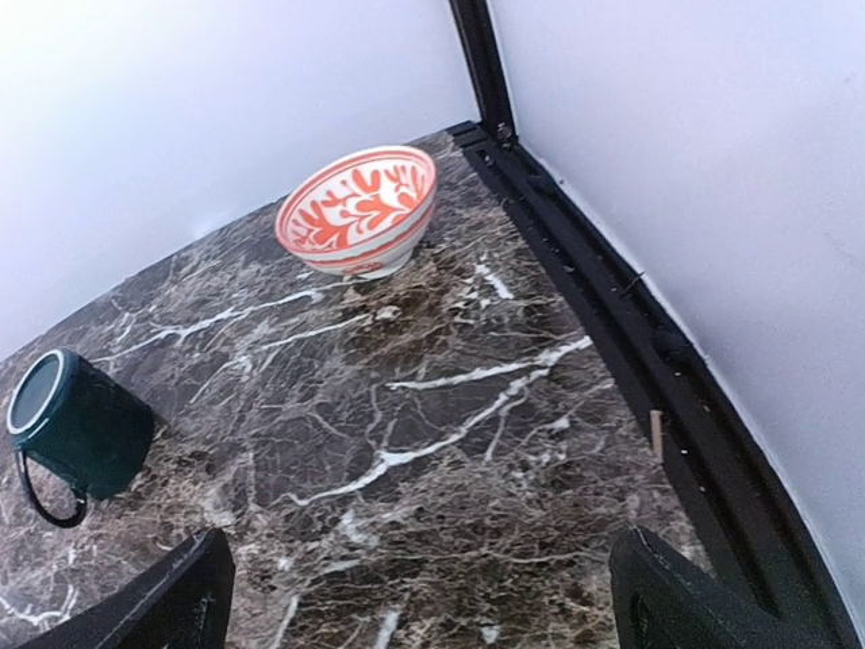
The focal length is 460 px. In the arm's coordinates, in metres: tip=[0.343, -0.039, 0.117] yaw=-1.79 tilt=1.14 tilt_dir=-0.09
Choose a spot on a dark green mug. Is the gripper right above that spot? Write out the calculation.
Dark green mug: pixel (73, 422)
Where the gripper would land: (495, 598)
Gap right in the image ≈ -0.249 m
Gap up in the image ≈ 0.082 m
Image right, in the arm's axes = (cos(yaw), sin(yaw)) = (cos(-1.79), sin(-1.79)) = (-0.217, -0.976)
Image up, in the arm's axes = (-sin(yaw), cos(yaw)) = (0.976, -0.217)
Move = gap right * image right + gap up * image up = -0.249 * (-0.217, -0.976) + 0.082 * (0.976, -0.217) = (0.134, 0.225) m
Goal = tip + move = (0.343, -0.039) + (0.134, 0.225) = (0.477, 0.186) m
Length of the move = sqrt(0.134^2 + 0.225^2) = 0.262 m
Lined up (within 0.02 m)? 0.262 >= 0.02, so no
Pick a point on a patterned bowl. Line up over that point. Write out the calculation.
Patterned bowl: pixel (356, 219)
Where the gripper would land: (495, 598)
Gap right in the image ≈ -0.080 m
Gap up in the image ≈ 0.263 m
Image right, in the arm's axes = (cos(yaw), sin(yaw)) = (cos(-1.79), sin(-1.79)) = (-0.217, -0.976)
Image up, in the arm's axes = (-sin(yaw), cos(yaw)) = (0.976, -0.217)
Move = gap right * image right + gap up * image up = -0.080 * (-0.217, -0.976) + 0.263 * (0.976, -0.217) = (0.274, 0.021) m
Goal = tip + move = (0.343, -0.039) + (0.274, 0.021) = (0.617, -0.018) m
Length of the move = sqrt(0.274^2 + 0.021^2) = 0.275 m
Lined up before moving (within 0.02 m)? 0.275 >= 0.02, so no
